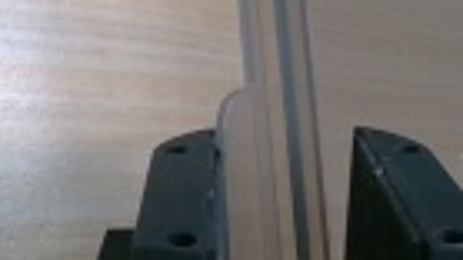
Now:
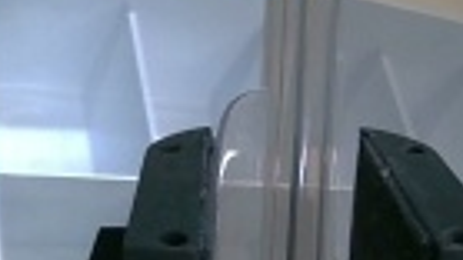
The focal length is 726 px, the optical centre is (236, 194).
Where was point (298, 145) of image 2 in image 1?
moved
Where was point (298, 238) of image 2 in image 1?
moved
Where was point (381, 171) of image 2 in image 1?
on the gripper
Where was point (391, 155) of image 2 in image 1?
on the gripper
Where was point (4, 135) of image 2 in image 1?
out of view
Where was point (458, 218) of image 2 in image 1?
on the gripper
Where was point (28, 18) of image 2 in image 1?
out of view
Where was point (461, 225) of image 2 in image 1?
on the gripper
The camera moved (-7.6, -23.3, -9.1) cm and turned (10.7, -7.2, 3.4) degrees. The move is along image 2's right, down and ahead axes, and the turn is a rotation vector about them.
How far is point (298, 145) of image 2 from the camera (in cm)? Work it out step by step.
In image 1: it moved, so can't triangulate
Depth ~ 10.0 cm
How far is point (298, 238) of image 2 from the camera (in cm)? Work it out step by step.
In image 1: it moved, so can't triangulate
Depth ~ 9.9 cm
